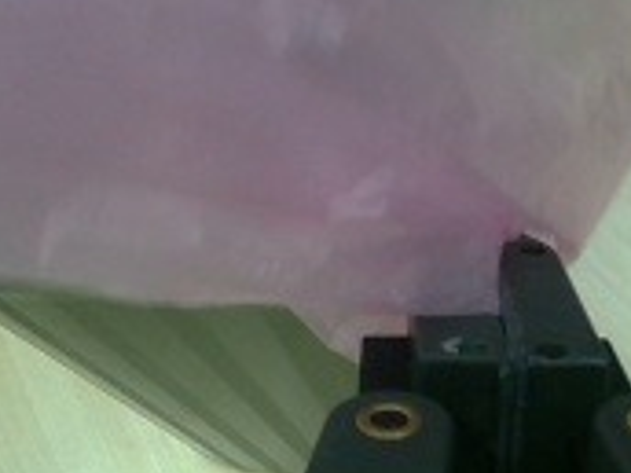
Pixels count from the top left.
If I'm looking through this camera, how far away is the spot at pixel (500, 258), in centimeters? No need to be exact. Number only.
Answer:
11
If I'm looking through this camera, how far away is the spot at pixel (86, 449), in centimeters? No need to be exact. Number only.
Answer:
34
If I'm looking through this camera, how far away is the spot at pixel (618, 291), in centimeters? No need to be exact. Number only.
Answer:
32
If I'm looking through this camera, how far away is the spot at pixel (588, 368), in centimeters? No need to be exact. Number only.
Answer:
8
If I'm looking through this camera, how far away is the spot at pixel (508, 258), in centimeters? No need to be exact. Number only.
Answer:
11
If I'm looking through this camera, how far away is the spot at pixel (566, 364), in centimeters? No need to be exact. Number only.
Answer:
8
